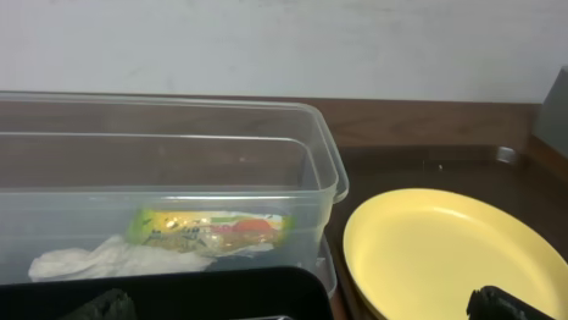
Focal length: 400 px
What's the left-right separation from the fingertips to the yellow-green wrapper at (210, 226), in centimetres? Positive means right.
-7

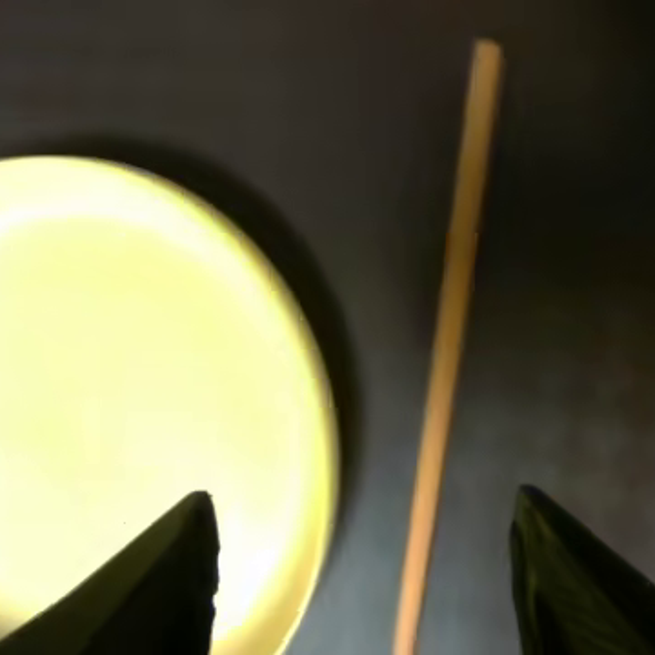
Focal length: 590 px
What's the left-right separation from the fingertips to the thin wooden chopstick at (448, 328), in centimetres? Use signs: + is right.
+3

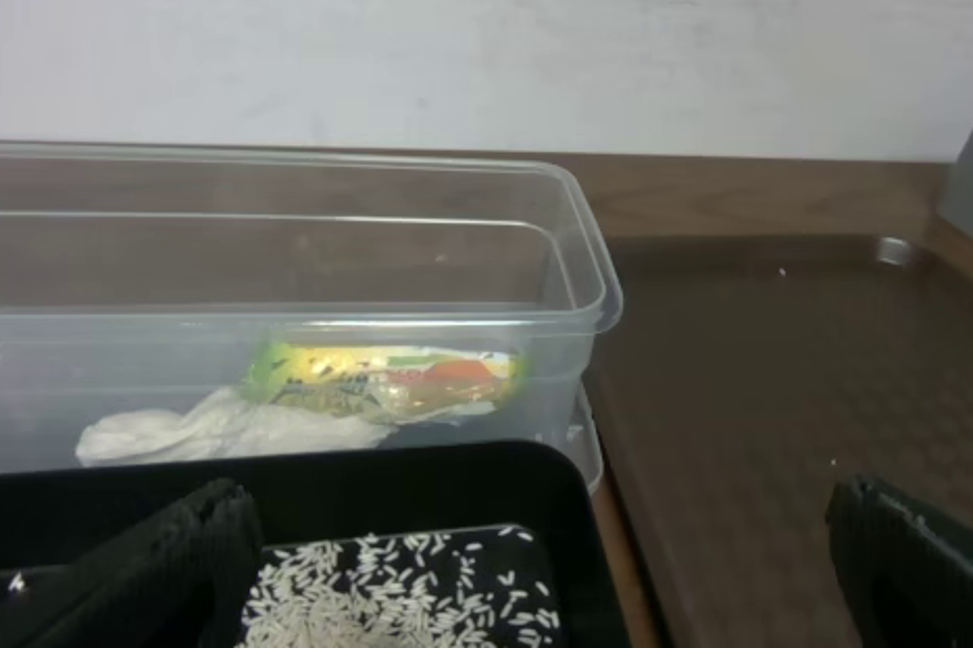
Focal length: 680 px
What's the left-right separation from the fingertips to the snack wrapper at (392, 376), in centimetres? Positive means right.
-7

